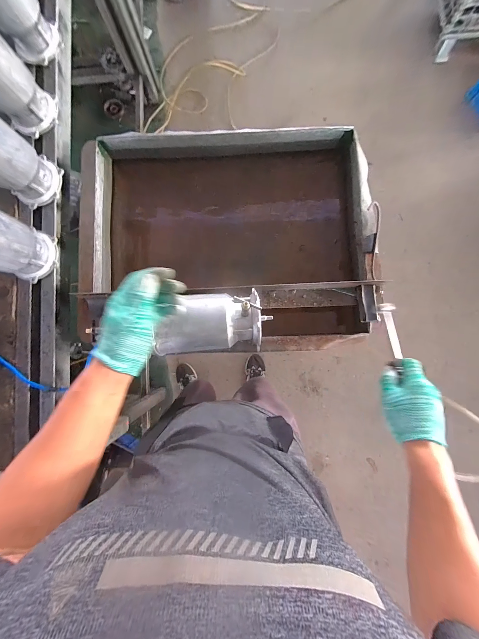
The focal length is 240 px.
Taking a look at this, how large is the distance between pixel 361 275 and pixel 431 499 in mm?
475

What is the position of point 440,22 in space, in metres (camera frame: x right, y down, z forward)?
(1.197, -1.766, 1.456)

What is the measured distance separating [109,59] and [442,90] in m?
2.07

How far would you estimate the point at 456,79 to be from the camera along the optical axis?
63.04 inches

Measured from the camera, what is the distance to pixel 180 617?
151mm

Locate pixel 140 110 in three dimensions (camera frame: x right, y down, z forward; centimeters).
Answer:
(-55.4, -117.2, 137.1)

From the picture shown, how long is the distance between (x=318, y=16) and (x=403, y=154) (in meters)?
0.98

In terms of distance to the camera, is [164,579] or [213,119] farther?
[213,119]

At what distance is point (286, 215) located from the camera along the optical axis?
779mm

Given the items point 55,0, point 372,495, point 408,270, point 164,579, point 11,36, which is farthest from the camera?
point 408,270

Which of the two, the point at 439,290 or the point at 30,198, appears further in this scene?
the point at 439,290

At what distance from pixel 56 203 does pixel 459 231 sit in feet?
7.39

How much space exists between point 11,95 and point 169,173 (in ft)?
1.21

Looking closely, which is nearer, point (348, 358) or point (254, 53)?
point (348, 358)

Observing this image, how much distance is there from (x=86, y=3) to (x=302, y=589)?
8.625 ft

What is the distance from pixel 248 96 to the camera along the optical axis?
153.0 centimetres

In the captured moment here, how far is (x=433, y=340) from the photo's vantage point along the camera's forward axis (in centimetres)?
136.4

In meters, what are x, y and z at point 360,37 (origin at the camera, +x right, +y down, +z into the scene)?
(0.757, -1.755, 1.527)

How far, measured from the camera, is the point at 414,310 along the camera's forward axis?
4.678 feet

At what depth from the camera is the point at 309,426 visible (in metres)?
1.40

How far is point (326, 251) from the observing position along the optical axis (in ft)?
2.64

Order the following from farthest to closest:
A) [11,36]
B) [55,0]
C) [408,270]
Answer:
[408,270] → [55,0] → [11,36]

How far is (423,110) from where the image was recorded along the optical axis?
162.2 centimetres
